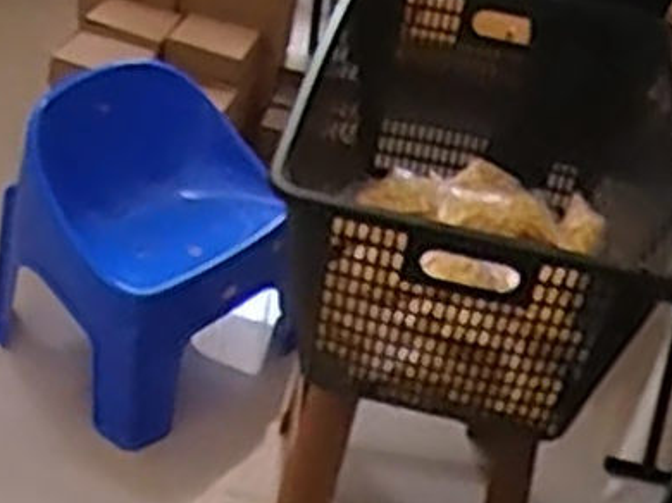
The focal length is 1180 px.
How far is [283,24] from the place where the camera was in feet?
7.65

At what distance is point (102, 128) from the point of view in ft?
5.92

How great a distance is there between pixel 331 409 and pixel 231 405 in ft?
2.79

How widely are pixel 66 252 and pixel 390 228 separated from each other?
82.9 cm

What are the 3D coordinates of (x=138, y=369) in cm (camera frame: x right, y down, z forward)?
(-30.0, 17.9, 180.6)

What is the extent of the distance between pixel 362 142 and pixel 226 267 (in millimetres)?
325

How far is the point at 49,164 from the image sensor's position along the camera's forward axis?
1777mm

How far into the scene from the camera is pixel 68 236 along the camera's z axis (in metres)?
1.78

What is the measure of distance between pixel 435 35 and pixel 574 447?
719mm

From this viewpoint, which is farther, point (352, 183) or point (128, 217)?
point (128, 217)

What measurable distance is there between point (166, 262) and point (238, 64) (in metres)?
0.59

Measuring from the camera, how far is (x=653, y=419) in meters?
1.85

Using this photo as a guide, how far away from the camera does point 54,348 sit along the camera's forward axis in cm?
195.5

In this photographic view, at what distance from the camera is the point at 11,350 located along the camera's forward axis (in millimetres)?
1961

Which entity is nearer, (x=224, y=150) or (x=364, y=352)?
(x=364, y=352)

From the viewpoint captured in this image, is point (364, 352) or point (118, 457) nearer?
point (364, 352)

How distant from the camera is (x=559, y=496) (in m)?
1.87

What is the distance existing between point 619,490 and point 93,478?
3.301 ft

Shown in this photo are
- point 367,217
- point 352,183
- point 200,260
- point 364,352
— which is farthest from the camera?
point 200,260

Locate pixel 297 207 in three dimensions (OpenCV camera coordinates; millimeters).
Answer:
(-38, -43, 1145)

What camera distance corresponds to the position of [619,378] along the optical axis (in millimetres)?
1821

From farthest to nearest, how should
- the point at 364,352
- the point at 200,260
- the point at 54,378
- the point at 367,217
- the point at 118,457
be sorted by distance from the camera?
the point at 118,457, the point at 54,378, the point at 200,260, the point at 364,352, the point at 367,217

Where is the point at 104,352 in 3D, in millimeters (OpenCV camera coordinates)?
(-358, 155, 1832)
